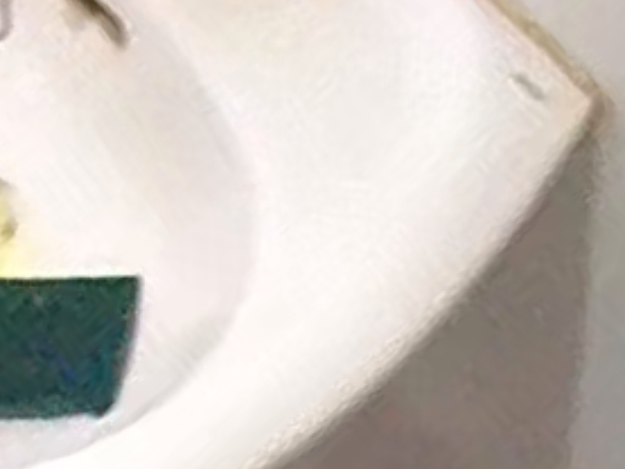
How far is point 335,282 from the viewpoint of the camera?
0.50 metres

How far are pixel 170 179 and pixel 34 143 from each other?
0.09 m

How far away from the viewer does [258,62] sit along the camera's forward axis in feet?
1.85

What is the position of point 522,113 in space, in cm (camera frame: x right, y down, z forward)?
(8.3, -4.8, 54.5)

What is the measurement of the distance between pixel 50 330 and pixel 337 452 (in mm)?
683

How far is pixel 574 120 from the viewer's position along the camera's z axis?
1.803 feet

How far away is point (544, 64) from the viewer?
0.56m

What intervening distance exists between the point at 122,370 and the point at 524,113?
198 millimetres

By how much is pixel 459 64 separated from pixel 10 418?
239 millimetres

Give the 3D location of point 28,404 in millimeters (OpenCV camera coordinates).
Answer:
(-123, 74, 580)

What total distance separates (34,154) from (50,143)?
10 mm

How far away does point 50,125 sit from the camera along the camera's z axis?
649 mm

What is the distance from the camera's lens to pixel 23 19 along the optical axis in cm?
65.8

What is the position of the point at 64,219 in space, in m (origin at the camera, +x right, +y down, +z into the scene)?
(-0.119, -0.007, 0.639)

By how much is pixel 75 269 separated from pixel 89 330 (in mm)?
44

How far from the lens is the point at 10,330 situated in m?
0.60

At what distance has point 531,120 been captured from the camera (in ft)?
1.78

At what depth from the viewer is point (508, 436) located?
119.4 centimetres
